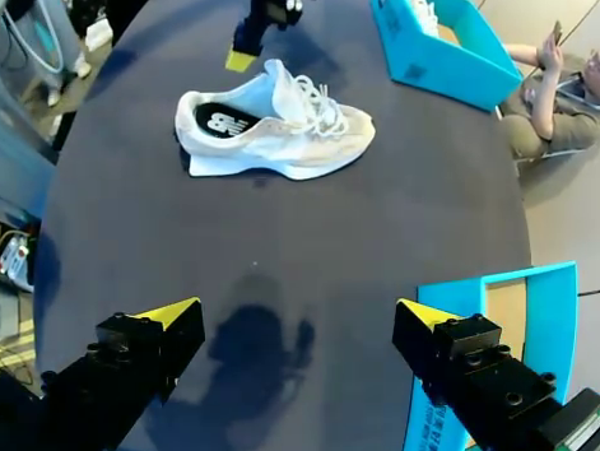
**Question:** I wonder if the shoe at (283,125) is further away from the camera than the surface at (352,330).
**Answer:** Nope.

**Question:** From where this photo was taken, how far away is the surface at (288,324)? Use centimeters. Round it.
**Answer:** 34

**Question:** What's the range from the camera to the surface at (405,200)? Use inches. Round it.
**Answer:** 16

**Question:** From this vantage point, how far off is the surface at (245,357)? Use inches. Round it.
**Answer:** 13

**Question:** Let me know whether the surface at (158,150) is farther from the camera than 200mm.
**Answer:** Yep.

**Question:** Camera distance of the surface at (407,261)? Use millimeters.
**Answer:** 388

